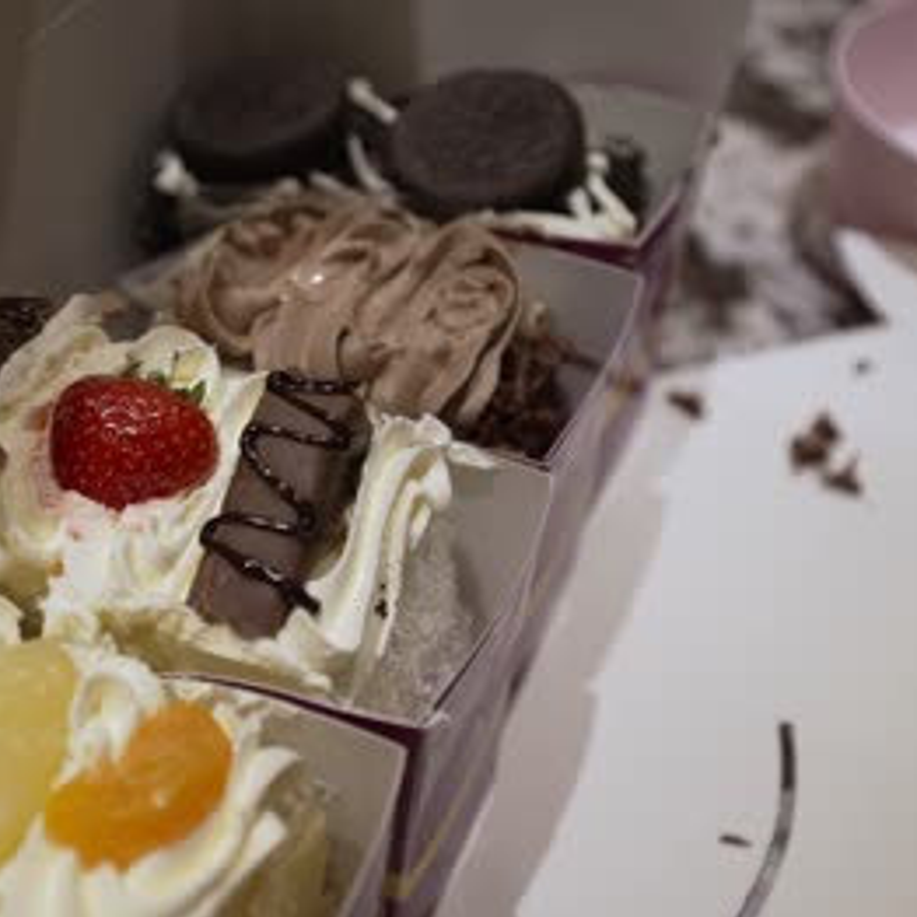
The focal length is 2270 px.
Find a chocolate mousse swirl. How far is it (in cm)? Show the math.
Location: (362, 299)
Edge pixels: (187, 264), (512, 334)
Span in the image = sqrt((512 - 187)**2 + (334 - 264)**2) = 332 px
Physical span ~ 6.9 cm
Distance = focal length * physical span / span in the image = 2270 * 6.9 / 332 = 47.2 cm
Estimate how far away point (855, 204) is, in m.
0.60
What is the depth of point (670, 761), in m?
0.47
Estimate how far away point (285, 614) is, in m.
0.41
